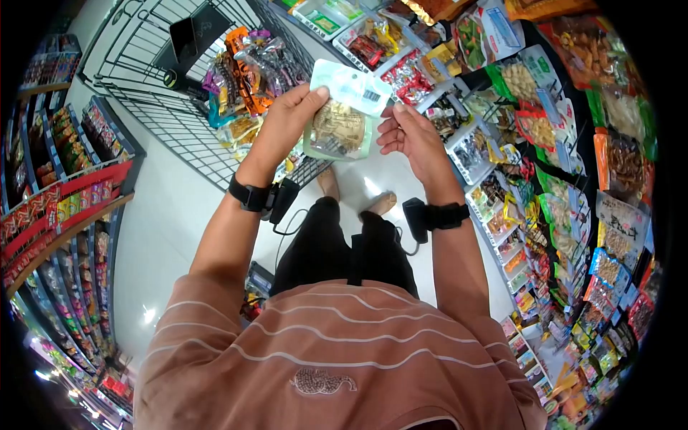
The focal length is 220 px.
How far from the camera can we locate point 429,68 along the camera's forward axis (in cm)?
60.2

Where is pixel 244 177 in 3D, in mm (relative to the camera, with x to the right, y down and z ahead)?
(-116, -46, 275)

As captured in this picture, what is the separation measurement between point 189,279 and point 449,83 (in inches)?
45.01

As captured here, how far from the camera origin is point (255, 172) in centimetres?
27.3

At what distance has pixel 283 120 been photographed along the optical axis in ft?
0.857

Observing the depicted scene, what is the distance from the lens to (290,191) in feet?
1.061

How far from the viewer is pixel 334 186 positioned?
3.793ft

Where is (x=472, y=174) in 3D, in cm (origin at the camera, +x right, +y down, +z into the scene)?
(75.3, -20.5, 99.2)

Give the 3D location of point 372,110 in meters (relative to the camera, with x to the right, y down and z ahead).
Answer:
(0.056, -0.140, 0.276)

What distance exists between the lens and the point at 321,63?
0.247 m

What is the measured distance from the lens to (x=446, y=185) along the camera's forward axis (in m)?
0.286

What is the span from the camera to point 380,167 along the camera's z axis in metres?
1.209

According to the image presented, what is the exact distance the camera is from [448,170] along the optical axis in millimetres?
284

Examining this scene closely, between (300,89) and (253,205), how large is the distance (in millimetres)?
175
